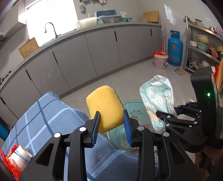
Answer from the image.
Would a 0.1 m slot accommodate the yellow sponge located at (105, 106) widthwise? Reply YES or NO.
YES.
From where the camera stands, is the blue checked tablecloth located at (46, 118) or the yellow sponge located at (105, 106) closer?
The yellow sponge.
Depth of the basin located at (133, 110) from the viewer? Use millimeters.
372 mm.
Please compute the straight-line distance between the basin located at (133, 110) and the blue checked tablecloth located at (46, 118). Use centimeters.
35.8 cm.
